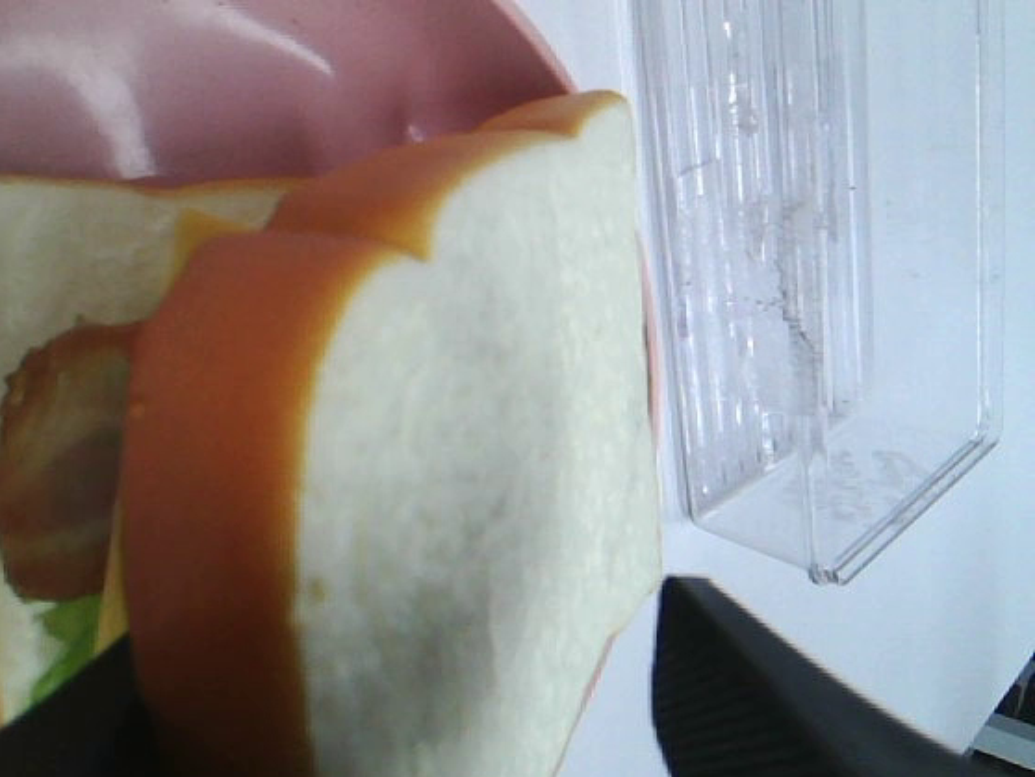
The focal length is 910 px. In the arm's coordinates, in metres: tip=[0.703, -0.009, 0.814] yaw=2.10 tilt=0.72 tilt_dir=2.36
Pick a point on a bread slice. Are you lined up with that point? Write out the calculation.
Bread slice: at (390, 499)
Where the gripper would land if it went straight down: (437, 645)
Gap right in the image ≈ -0.025 m
Gap up in the image ≈ 0.029 m
Image right, in the arm's axes = (cos(yaw), sin(yaw)) = (cos(2.10), sin(2.10)) = (-0.505, 0.863)
Image up, in the arm's axes = (-sin(yaw), cos(yaw)) = (-0.863, -0.505)
Move = gap right × image right + gap up × image up = -0.025 × (-0.505, 0.863) + 0.029 × (-0.863, -0.505) = (-0.012, -0.036) m
Goal = tip + move = (0.703, -0.009) + (-0.012, -0.036) = (0.691, -0.045) m
Length of the move = √((-0.012)² + (-0.036)²) = 0.038 m
Lined up (within 0.02 m)? 0.038 ≥ 0.02, so no
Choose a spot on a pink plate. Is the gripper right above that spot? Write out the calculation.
Pink plate: at (67, 88)
Where the gripper would land if it went straight down: (437, 645)
Gap right in the image ≈ -0.017 m
Gap up in the image ≈ 0.075 m
Image right, in the arm's axes = (cos(yaw), sin(yaw)) = (cos(2.10), sin(2.10)) = (-0.505, 0.863)
Image up, in the arm's axes = (-sin(yaw), cos(yaw)) = (-0.863, -0.505)
Move = gap right × image right + gap up × image up = -0.017 × (-0.505, 0.863) + 0.075 × (-0.863, -0.505) = (-0.056, -0.053) m
Goal = tip + move = (0.703, -0.009) + (-0.056, -0.053) = (0.647, -0.062) m
Length of the move = √((-0.056)² + (-0.053)²) = 0.077 m
Lined up (within 0.02 m)? 0.077 ≥ 0.02, so no
